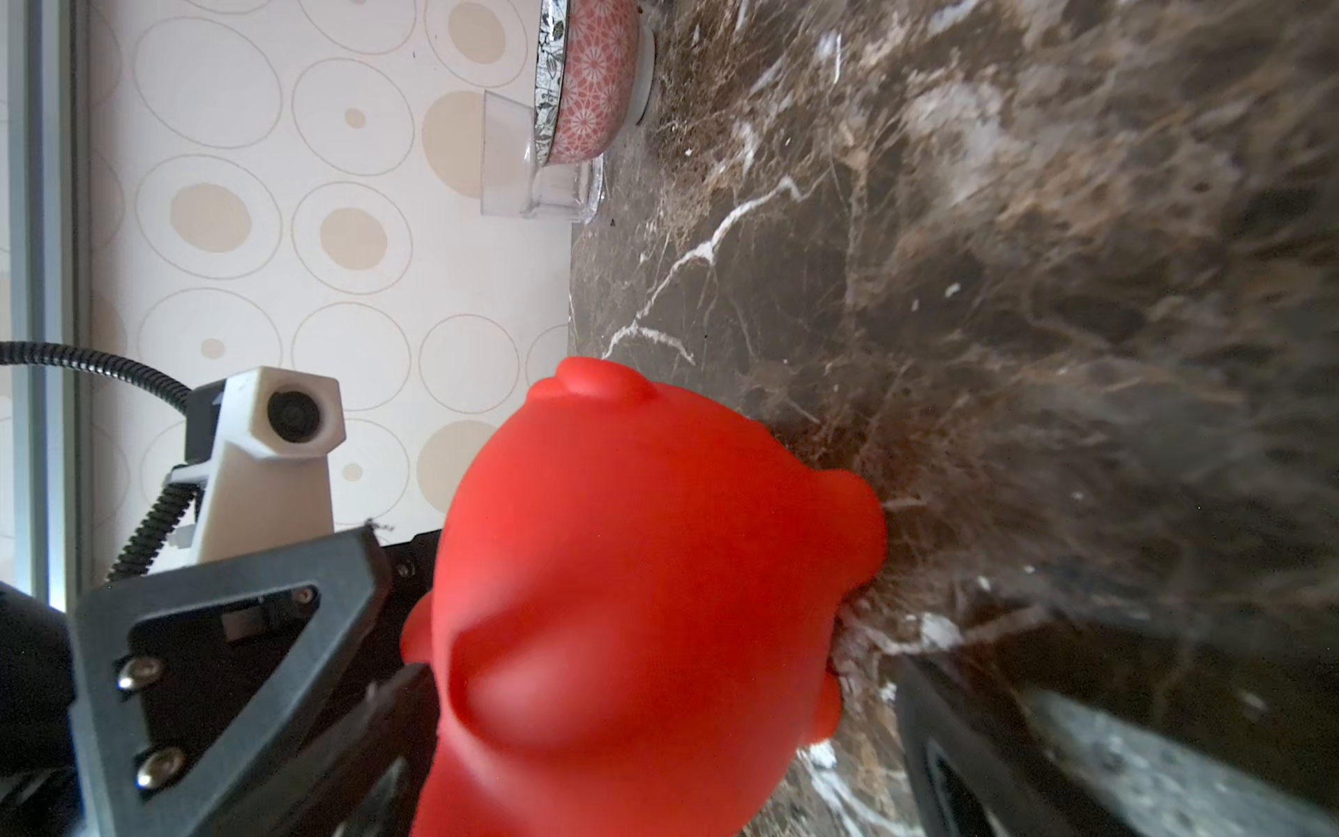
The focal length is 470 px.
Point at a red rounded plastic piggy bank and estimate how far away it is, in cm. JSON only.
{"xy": [597, 501], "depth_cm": 9.3}
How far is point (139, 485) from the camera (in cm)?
42.9
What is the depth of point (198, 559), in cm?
15.8
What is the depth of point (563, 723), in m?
0.085
